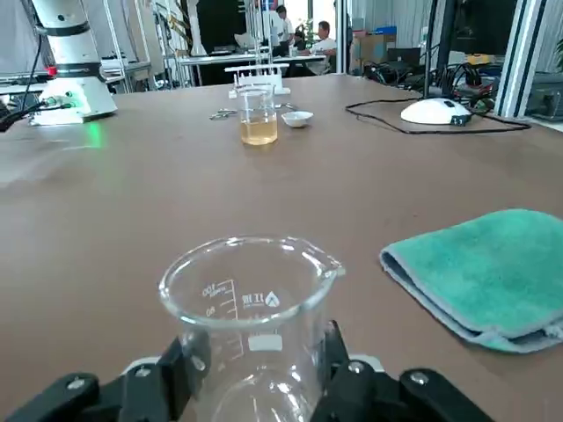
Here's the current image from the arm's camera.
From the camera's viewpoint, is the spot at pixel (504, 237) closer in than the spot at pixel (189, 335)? No.
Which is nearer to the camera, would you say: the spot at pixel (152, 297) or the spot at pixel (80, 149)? The closer one is the spot at pixel (152, 297).
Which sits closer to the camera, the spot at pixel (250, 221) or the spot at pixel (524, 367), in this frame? The nearer one is the spot at pixel (524, 367).
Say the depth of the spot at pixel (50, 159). It's roughly 25.0 in from the lens.
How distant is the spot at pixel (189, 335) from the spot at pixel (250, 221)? They're about 10.1 in apart.
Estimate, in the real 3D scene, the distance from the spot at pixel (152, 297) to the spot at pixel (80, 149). Best guess: 22.2 in.
